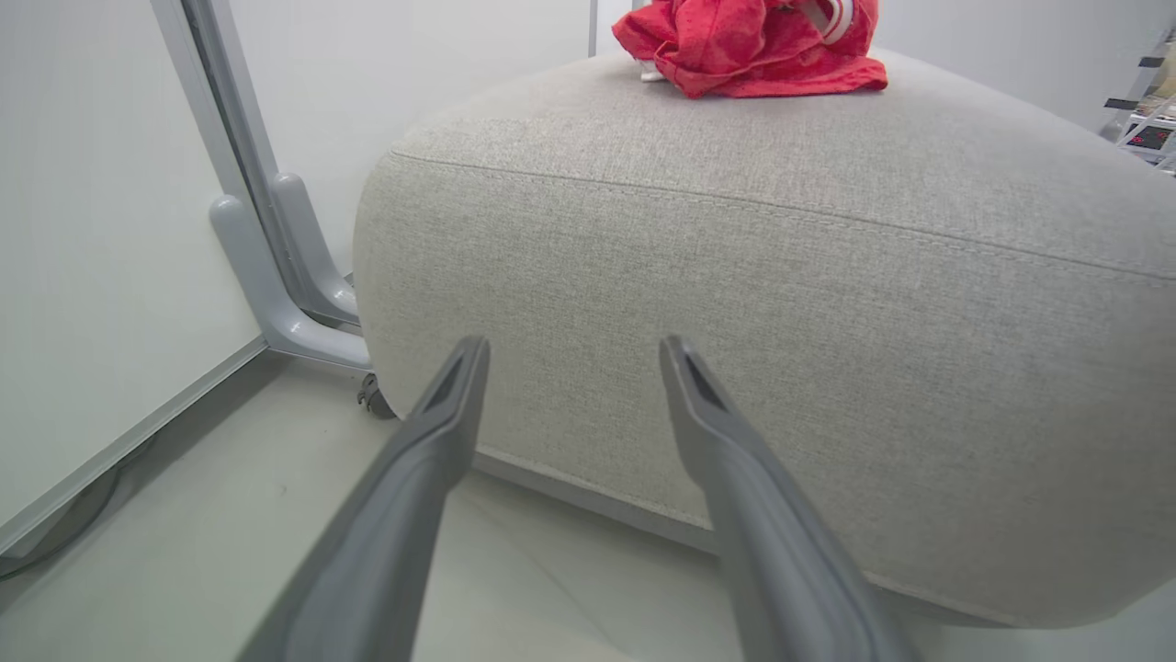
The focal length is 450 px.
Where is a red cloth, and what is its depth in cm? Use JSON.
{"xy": [729, 47], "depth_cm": 26.3}
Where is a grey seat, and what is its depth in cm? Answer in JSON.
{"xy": [900, 245], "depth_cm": 20.0}
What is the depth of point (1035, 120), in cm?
27.0
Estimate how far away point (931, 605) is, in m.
0.276
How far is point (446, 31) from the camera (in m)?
0.726
